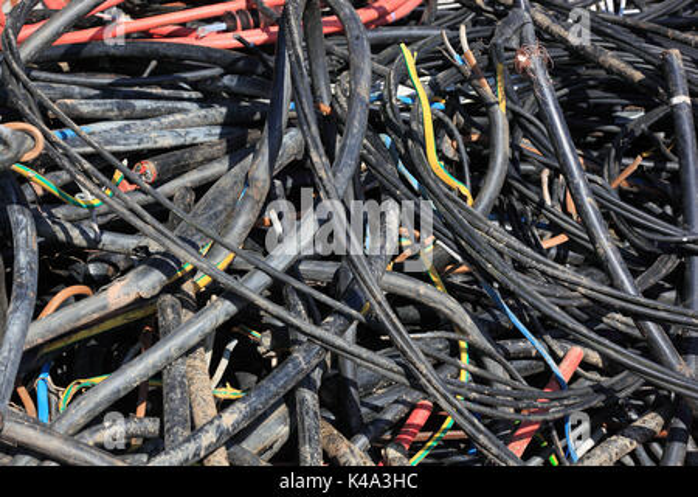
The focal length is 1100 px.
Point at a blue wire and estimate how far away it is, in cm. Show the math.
Pixel: (542, 353)
Edges: (483, 281), (577, 458)
Apparent span = sqrt((577 - 483)^2 + (458 - 281)^2) = 200 px
Real span ≈ 33.1 cm
Depth = focal length * real span / apparent span = 1100 * 33.1 / 200 = 182.1 cm
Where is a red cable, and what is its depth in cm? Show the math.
Pixel: (551, 387)
Edges: (514, 452), (579, 348)
Apparent span = sqrt((579 - 514)^2 + (452 - 348)^2) = 123 px
Real span ≈ 19.3 cm
Depth = focal length * real span / apparent span = 1100 * 19.3 / 123 = 172.6 cm
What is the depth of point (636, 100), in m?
2.25
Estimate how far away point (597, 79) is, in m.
2.27
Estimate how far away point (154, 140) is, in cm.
193.3
